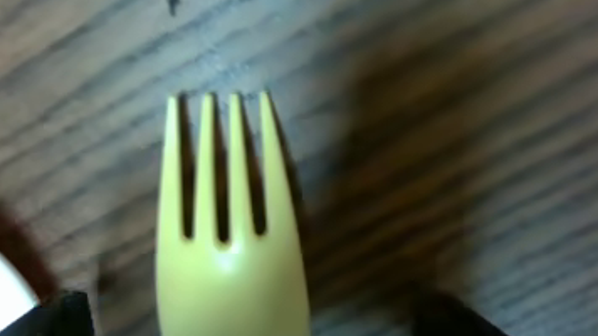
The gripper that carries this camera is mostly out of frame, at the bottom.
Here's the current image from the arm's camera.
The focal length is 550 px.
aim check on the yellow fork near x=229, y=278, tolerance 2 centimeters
Yes.
